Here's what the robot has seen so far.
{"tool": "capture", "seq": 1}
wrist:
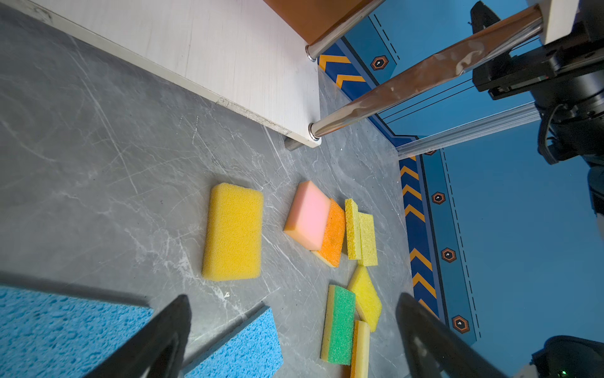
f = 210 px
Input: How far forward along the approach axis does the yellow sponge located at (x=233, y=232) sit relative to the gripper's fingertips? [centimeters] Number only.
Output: 15.7
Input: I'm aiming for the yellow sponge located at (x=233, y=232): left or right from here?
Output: left
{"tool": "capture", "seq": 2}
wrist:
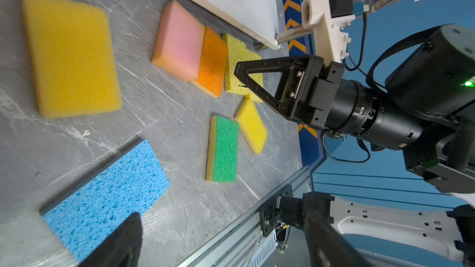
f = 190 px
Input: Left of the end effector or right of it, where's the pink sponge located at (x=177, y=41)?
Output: left
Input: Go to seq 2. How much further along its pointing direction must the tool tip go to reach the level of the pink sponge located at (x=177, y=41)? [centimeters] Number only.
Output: 25.3
